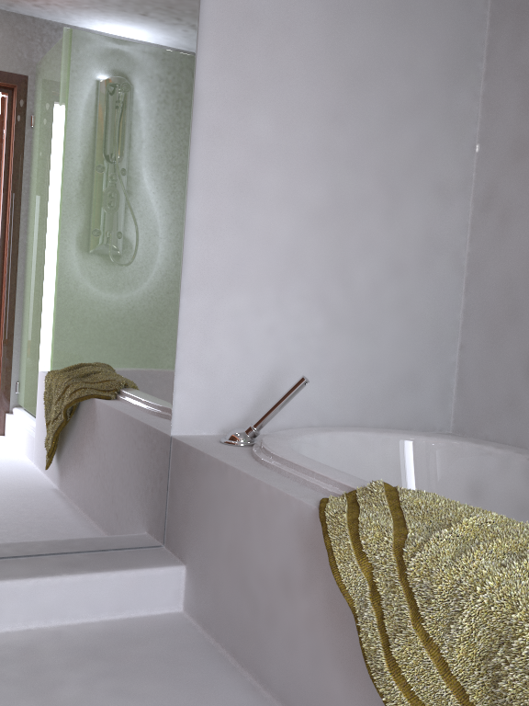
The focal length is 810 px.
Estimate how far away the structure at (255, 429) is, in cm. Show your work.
Opposite edges: (224, 443), (308, 379)
Physical size: about 29.8 cm
Apparent size = sqrt((308 - 224)^2 + (443 - 379)^2) = 106 px
Depth = focal length * physical size / apparent size = 810 * 29.8 / 106 = 227.7 cm
